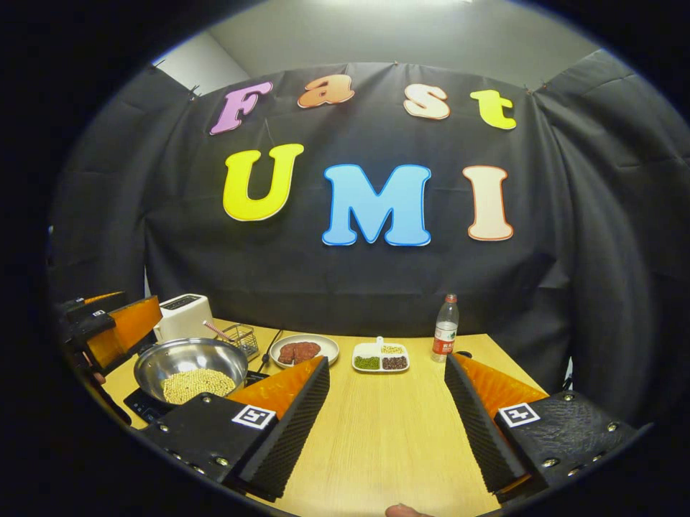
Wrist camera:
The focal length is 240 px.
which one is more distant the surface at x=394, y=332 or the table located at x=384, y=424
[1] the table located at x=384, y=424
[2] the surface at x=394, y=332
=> 2
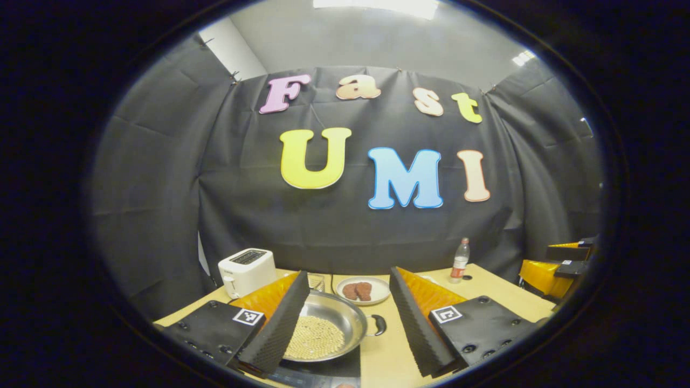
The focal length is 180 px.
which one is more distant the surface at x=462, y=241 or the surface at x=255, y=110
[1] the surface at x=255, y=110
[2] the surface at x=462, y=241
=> 1
